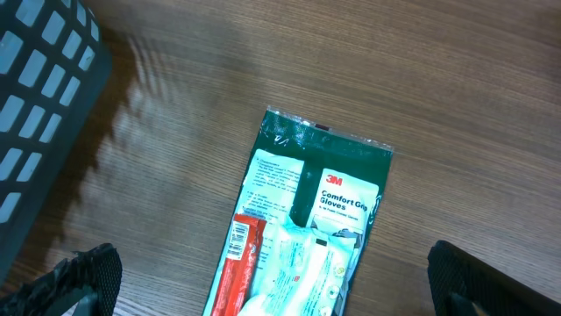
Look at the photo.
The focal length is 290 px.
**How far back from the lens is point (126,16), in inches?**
12.9 inches

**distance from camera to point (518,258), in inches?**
11.5 inches

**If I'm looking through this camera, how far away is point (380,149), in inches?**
12.1 inches

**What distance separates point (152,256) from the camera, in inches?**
11.0 inches

